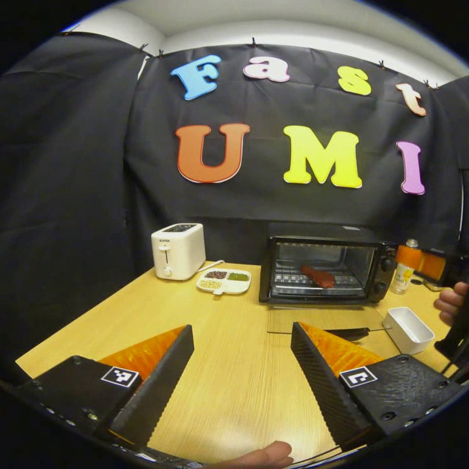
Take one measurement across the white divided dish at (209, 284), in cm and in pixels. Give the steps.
Actual size ≈ 15.0 cm
Edge pixels: (197, 282), (250, 282)
Apparent size = 250 - 197 = 53 px
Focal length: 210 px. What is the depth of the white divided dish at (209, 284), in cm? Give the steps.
Depth = focal length × actual size / apparent size = 210 × 15.0 / 53 = 59.4 cm
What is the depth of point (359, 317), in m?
0.404
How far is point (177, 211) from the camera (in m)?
0.801
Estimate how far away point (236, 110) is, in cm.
72.2
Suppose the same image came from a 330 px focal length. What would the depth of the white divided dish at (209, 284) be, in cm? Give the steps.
Depth = focal length × actual size / apparent size = 330 × 15.0 / 53 = 93.4 cm
